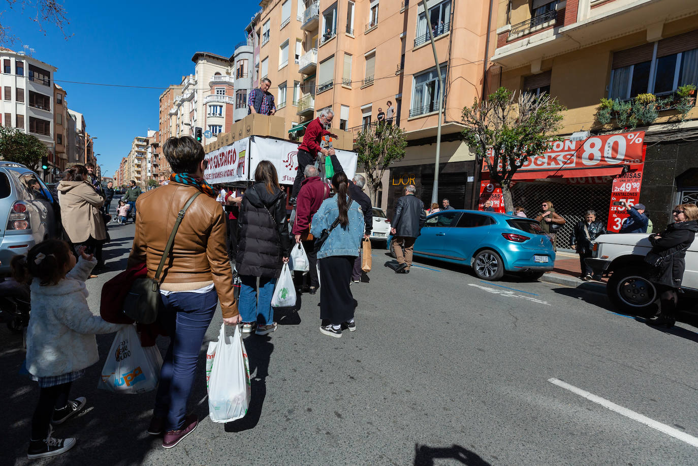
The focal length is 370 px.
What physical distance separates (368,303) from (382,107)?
1687 cm

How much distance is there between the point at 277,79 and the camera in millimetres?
29406

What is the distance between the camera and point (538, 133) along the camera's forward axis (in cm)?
1054

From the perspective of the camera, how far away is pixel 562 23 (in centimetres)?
1298

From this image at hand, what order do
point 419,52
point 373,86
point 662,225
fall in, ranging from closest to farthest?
point 662,225
point 419,52
point 373,86

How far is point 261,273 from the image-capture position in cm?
381

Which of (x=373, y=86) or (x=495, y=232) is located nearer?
(x=495, y=232)

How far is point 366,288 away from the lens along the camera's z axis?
654 centimetres

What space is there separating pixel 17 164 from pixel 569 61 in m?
16.0

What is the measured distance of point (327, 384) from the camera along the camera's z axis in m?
3.07

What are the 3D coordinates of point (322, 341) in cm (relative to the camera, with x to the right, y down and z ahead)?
(-29, 117, 402)

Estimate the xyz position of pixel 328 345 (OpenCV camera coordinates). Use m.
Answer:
(-0.22, 1.19, 3.92)

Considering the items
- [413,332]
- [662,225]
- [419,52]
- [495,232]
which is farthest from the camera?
[419,52]

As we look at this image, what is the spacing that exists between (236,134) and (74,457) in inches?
304

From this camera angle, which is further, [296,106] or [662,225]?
[296,106]

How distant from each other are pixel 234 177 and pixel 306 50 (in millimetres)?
22540

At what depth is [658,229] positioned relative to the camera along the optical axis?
11047mm

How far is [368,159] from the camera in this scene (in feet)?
55.2

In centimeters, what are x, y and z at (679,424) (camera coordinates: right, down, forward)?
(247, 143, 277)

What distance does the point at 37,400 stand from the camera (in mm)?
2730

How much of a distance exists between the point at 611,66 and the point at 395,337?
527 inches

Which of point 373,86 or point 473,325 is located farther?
point 373,86

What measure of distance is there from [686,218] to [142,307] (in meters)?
6.61
